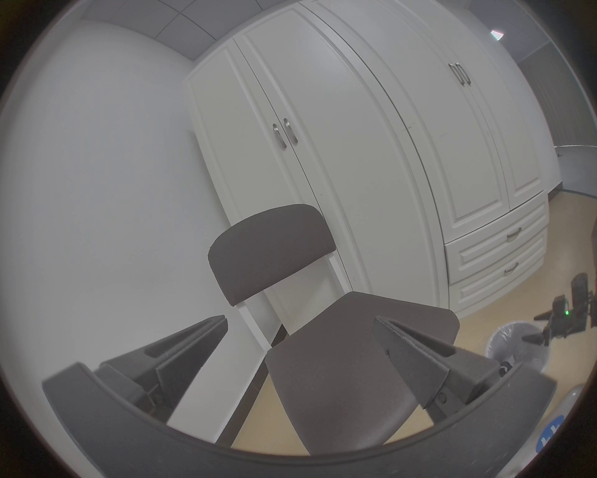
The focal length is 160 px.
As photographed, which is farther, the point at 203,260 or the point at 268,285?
the point at 203,260

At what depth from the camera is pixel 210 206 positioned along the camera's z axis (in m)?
0.899

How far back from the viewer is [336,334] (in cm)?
37.2

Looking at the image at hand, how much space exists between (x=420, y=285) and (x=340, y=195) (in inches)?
19.11

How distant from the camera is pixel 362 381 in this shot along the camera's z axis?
21.8 cm

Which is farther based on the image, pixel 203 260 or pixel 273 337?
pixel 273 337

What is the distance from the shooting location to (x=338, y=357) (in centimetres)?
29.7

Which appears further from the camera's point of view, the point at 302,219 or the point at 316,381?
the point at 302,219

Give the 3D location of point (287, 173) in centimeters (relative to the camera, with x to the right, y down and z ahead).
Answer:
(-3.8, -24.7, 57.4)

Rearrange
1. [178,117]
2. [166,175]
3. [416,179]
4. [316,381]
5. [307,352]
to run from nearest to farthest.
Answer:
[316,381]
[307,352]
[416,179]
[166,175]
[178,117]

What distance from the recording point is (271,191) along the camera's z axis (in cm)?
60.9

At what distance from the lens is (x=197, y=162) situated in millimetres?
896

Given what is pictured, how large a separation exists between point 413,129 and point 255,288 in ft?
2.373

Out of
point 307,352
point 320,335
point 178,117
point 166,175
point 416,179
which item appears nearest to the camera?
point 307,352

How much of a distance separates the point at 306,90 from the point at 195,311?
99.8cm

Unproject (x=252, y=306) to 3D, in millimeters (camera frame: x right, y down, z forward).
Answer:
(-276, 406, 923)

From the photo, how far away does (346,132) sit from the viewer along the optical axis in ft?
1.573

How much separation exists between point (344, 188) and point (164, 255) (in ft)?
2.495

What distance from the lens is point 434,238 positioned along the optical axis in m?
0.485

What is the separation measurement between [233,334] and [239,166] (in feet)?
2.616

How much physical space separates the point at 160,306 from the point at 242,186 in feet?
1.897

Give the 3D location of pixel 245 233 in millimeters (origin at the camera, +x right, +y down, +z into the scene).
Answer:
(-146, -19, 440)

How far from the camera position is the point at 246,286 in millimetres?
413
